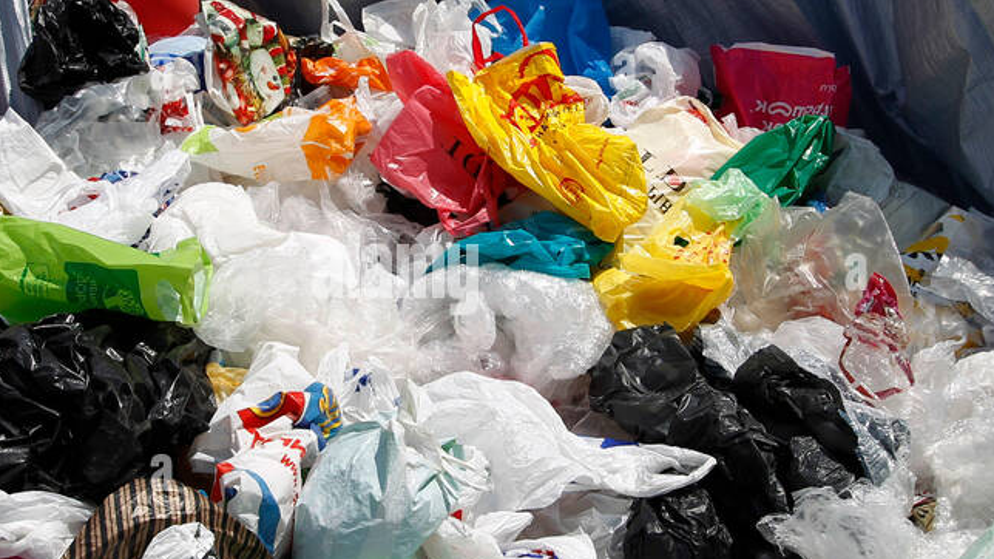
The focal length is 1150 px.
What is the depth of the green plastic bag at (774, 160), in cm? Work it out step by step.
Endpoints: (714, 175), (835, 127)
Physical size ≈ 36.6 cm
Size in the image = √((835 - 714)² + (175 - 127)²) = 130 px
Distance from the camera = focal length · physical size / size in the image = 1150 · 36.6 / 130 = 323.8 cm
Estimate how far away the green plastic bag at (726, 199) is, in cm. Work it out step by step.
Endpoints: (695, 180), (745, 233)
Physical size ≈ 19.4 cm
Size in the image = √((745 - 695)² + (233 - 180)²) = 73 px
Distance from the camera = focal length · physical size / size in the image = 1150 · 19.4 / 73 = 305.6 cm
